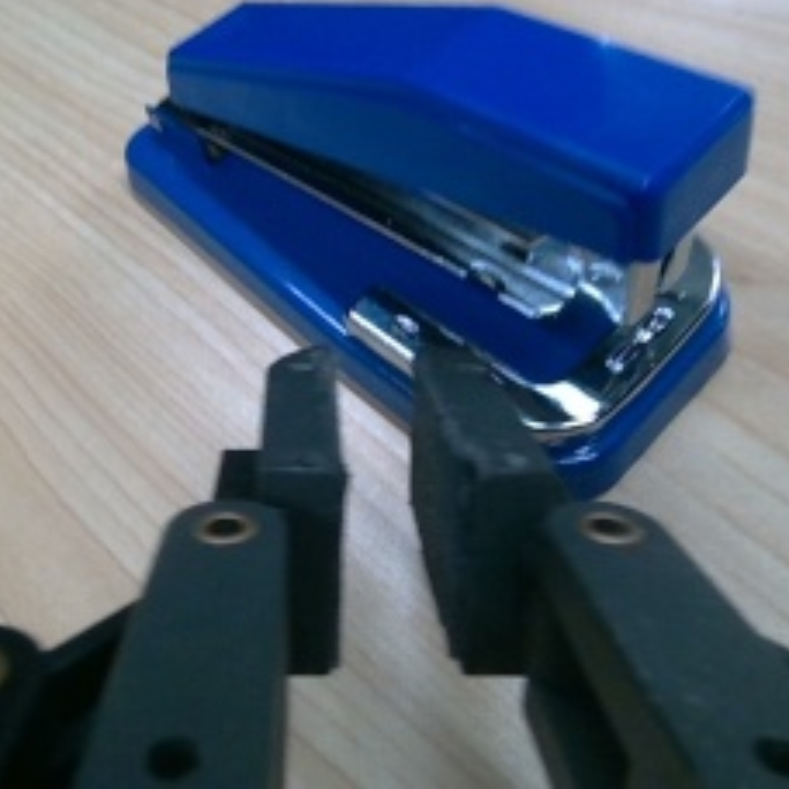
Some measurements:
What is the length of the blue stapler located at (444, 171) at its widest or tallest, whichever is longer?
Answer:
about 118 millimeters
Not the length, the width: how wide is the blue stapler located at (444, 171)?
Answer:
about 65 millimeters
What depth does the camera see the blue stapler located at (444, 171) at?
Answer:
about 95 millimeters
